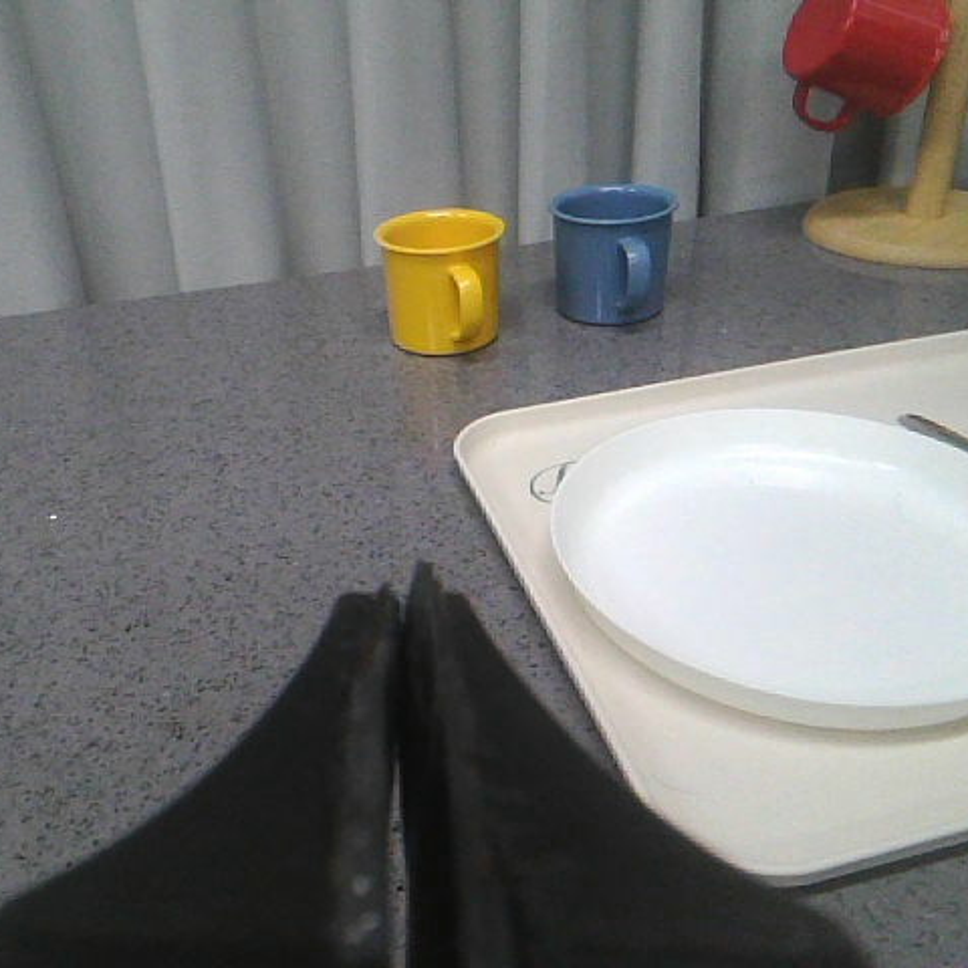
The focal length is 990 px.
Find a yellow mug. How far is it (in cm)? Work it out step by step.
Location: (438, 251)
Edge pixels: (386, 281), (497, 281)
Apparent size = 497 − 386 = 111 px
Real size ≈ 6.7 cm
Depth = focal length × real size ÷ apparent size = 990 × 6.7 ÷ 111 = 59.8 cm
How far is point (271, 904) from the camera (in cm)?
6.0
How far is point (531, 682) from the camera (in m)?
0.354
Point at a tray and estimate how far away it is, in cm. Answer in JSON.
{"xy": [801, 805], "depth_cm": 29.5}
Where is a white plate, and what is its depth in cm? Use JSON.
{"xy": [819, 569], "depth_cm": 38.7}
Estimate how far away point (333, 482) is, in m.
0.476
